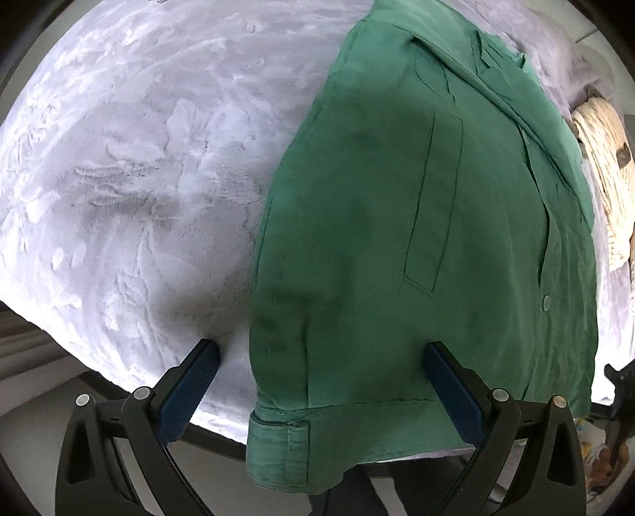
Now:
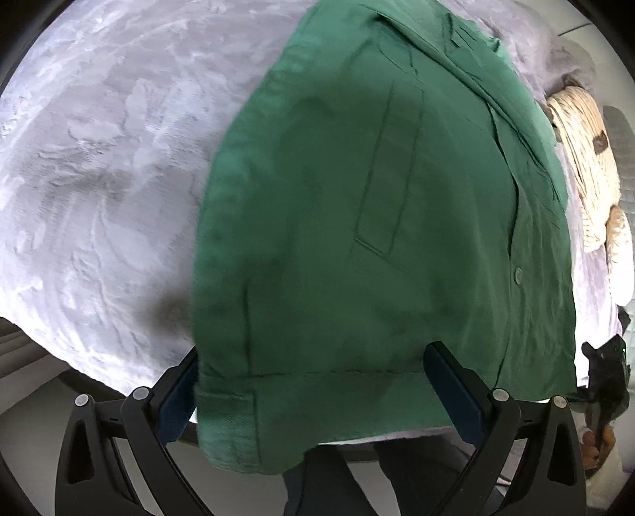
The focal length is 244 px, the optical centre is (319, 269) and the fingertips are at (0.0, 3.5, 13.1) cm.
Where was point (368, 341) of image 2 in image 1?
[411, 374]
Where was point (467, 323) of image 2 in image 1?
[498, 353]
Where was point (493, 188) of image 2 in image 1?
[525, 215]
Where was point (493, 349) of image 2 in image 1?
[519, 375]
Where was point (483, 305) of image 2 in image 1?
[514, 334]
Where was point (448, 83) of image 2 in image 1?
[481, 106]
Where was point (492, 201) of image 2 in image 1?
[524, 229]
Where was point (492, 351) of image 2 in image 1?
[518, 377]
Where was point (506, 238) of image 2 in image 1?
[537, 266]
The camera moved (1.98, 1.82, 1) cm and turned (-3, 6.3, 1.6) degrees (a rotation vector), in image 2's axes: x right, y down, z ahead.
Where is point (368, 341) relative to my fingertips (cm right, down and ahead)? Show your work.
In image 1: (411, 374)
Lens distortion: too large to triangulate
Estimated depth ≈ 11.5 cm
Right of the camera ≈ 2.4 cm
Down from the camera ≈ 3.6 cm
From the fingertips = (right, down, depth) - fingertips = (2.4, 3.6, 11.5) - (0.0, 3.5, 13.1) = (2.4, 0.1, -1.6) cm
Would closing now pinch that exact spot? maybe
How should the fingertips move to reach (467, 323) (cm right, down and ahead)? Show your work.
In image 1: (498, 353)
Lens distortion: too large to triangulate
Estimated depth ≈ 13.6 cm
Right of the camera ≈ 9.7 cm
Down from the camera ≈ 3.5 cm
From the fingertips = (right, down, depth) - fingertips = (9.7, 3.5, 13.6) - (0.0, 3.5, 13.1) = (9.7, 0.0, 0.5) cm
Would closing now pinch that exact spot? no
